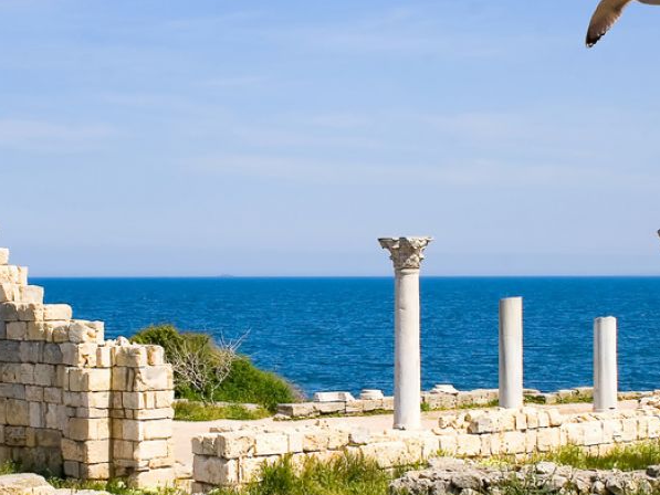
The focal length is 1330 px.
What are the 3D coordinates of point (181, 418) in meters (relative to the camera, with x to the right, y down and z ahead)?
(-2.71, 3.12, 24.31)

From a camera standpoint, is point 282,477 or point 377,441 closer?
point 282,477

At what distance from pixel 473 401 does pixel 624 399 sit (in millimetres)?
3048

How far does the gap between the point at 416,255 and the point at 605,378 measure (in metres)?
4.29

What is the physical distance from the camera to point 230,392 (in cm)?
2892

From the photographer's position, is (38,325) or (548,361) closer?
(38,325)

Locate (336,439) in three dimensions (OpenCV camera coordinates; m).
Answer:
(0.08, 2.24, 15.62)

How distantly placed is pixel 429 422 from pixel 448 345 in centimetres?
5463

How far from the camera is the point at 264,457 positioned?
14.8 m

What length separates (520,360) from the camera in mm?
20777

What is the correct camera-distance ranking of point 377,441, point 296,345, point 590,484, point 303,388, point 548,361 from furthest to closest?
point 296,345 → point 548,361 → point 303,388 → point 377,441 → point 590,484

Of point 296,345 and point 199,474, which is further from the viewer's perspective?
point 296,345

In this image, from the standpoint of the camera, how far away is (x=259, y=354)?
69.8 meters

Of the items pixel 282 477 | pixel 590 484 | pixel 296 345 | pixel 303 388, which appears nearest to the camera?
pixel 590 484

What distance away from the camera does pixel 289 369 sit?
5972 centimetres

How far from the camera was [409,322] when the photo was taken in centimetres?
1914

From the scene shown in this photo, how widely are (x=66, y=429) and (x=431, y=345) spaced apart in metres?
59.7

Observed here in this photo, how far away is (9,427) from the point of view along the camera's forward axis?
17957 mm

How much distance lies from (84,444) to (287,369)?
43.4 meters

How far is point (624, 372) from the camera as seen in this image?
5824 centimetres

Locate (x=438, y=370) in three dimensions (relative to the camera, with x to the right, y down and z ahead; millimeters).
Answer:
(4669, 5324, 57878)

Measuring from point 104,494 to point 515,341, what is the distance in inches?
383

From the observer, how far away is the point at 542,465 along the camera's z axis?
37.9ft
